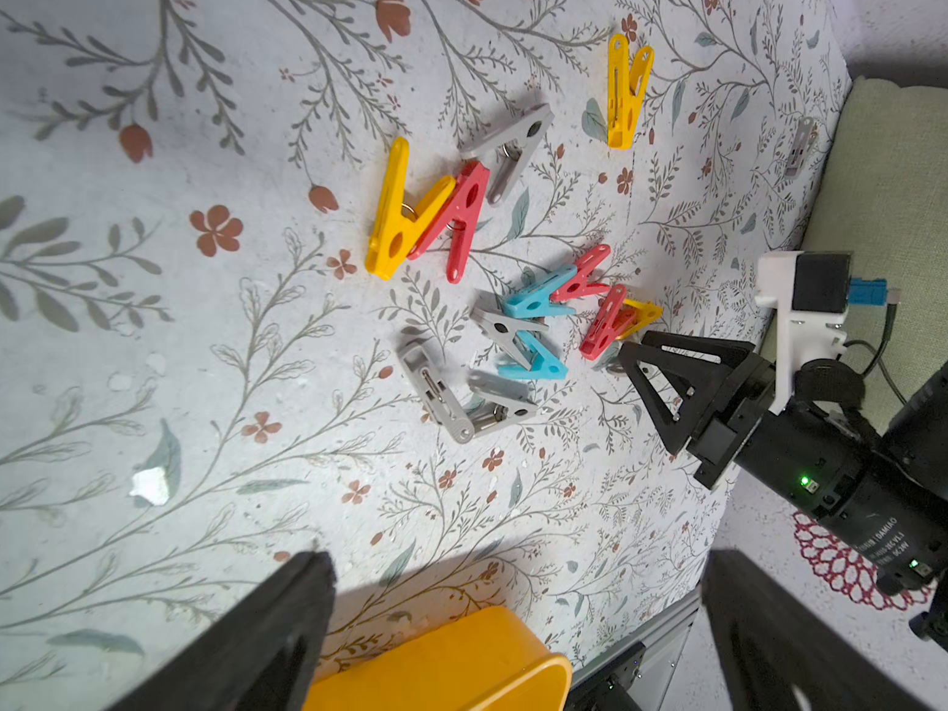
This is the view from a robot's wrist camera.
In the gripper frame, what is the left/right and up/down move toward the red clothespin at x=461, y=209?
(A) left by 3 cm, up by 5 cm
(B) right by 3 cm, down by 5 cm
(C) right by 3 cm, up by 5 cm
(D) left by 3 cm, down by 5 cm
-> A
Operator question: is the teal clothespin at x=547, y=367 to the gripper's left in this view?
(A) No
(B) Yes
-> A
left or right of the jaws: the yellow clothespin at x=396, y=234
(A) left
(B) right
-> A
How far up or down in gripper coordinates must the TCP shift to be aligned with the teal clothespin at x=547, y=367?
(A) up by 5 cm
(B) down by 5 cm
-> B
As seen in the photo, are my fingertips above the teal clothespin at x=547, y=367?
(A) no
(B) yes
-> A
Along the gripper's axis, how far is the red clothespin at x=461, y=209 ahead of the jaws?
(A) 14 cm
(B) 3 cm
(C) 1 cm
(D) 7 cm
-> A
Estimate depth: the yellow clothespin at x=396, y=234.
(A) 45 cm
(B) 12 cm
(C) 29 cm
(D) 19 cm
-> D
